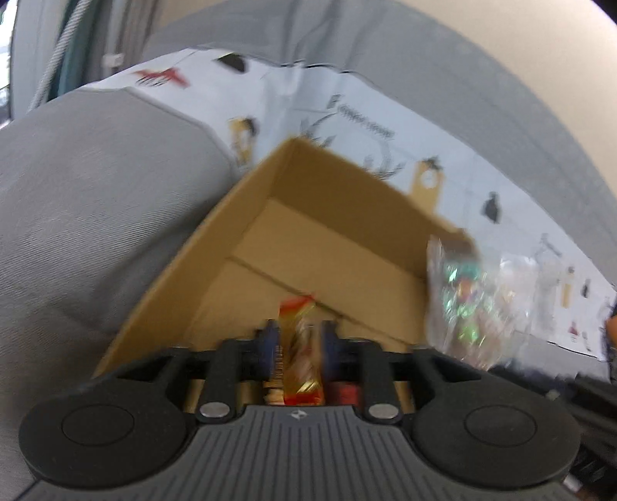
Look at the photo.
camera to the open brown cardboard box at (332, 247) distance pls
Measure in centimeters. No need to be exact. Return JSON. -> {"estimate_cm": 38}
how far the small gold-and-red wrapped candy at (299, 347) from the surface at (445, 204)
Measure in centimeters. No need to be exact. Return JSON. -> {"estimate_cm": 45}
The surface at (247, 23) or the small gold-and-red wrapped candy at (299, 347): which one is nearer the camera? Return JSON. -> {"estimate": "small gold-and-red wrapped candy at (299, 347)"}
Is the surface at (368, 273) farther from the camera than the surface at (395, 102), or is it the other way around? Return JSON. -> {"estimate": "surface at (395, 102)"}
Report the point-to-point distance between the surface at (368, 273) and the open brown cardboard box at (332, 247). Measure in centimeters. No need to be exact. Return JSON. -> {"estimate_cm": 6}
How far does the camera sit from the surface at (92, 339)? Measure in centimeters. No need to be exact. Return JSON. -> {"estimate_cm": 13}
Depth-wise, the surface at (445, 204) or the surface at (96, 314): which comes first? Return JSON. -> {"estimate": "surface at (96, 314)"}
